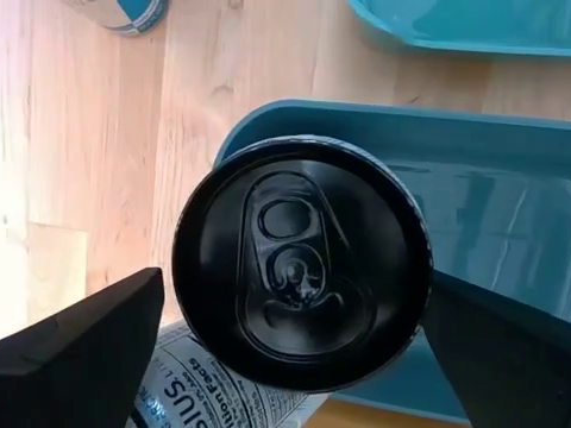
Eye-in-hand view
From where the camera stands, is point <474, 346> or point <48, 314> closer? point <474, 346>
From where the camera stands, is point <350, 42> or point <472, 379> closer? point <472, 379>
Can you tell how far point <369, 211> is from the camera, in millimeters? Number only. 78
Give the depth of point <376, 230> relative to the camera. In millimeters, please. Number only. 78
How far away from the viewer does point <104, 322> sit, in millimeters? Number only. 71
